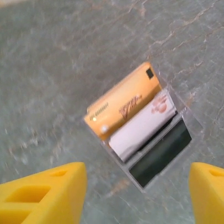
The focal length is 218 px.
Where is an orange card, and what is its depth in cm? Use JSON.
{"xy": [123, 103], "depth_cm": 24.2}
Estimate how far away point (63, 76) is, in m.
0.306
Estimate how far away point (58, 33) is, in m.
0.326
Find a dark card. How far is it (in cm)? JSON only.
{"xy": [161, 152], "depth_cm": 24.2}
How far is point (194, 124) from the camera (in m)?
0.299
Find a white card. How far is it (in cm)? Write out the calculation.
Location: (142, 127)
Endpoints: (115, 151), (171, 99)
Apparent size = sqrt((171 - 115)**2 + (151 - 99)**2) = 76 px
Actual size ~ 8.8 cm
Depth = focal length * actual size / apparent size = 218 * 8.8 / 76 = 25.2 cm
